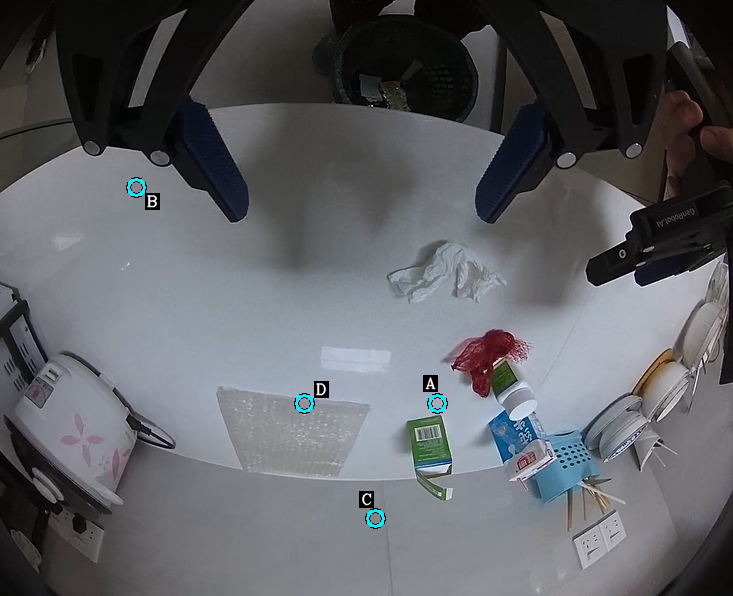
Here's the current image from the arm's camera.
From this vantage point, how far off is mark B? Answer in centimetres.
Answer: 18.6 centimeters
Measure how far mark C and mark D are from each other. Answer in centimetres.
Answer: 27.7 centimeters
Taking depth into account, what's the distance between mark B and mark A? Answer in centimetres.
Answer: 41.6 centimeters
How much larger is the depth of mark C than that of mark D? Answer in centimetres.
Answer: 5.6 centimeters
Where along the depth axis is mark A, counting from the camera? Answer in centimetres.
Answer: 33.6 centimeters
